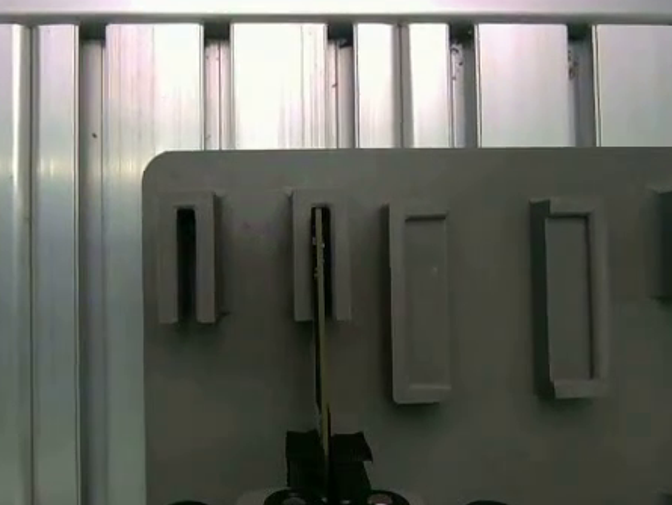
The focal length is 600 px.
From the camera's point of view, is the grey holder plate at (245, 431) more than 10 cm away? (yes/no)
Yes.
